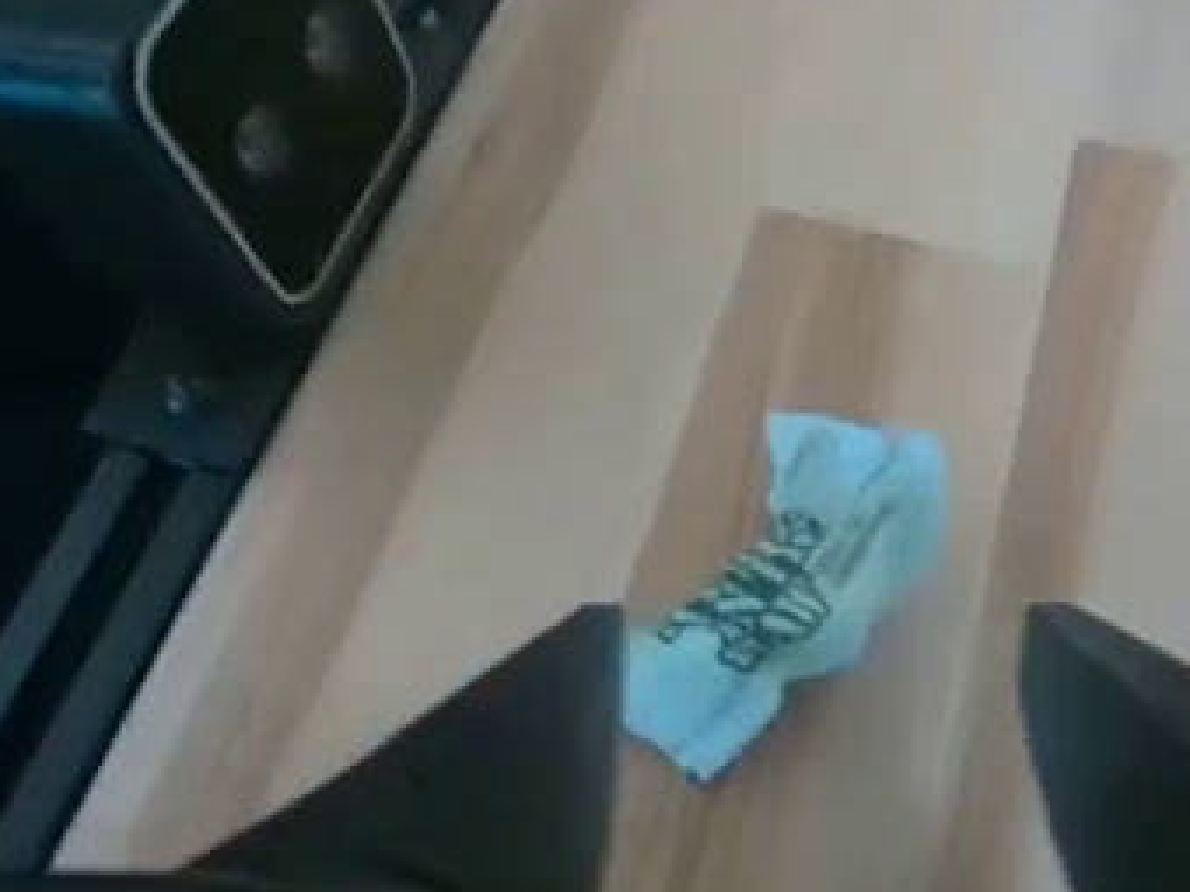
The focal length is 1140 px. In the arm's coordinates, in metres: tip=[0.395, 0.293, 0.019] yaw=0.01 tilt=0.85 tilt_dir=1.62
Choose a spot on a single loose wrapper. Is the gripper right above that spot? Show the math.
Single loose wrapper: at (785, 599)
Going straight down, the gripper lands at: (816, 727)
Error right in the image ≈ -0.004 m
Error up in the image ≈ 0.012 m
Image right, in the arm's axes = (cos(yaw), sin(yaw)) = (cos(0.01), sin(0.01)) = (1.000, 0.010)
Image up, in the arm's axes = (-sin(yaw), cos(yaw)) = (-0.010, 1.000)
Move = error right · image right + error up · image up = -0.004 · (1.000, 0.010) + 0.012 · (-0.010, 1.000) = (-0.004, 0.012) m
New position = tip + move = (0.395, 0.293) + (-0.004, 0.012) = (0.391, 0.305) m
Distance to move = √((-0.004)² + 0.012²) = 0.013 m
Lined up (within 0.02 m)? 0.013 < 0.02, so yes
